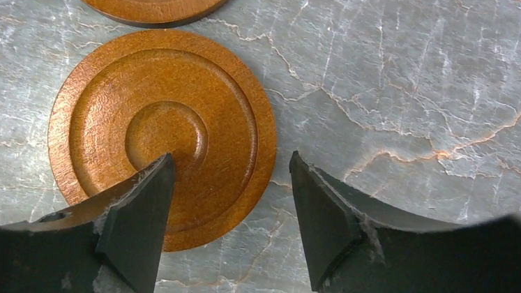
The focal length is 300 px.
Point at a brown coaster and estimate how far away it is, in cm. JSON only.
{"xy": [162, 94], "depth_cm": 14.9}
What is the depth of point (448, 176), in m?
0.173
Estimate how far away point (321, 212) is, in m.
0.096
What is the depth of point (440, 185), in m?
0.173
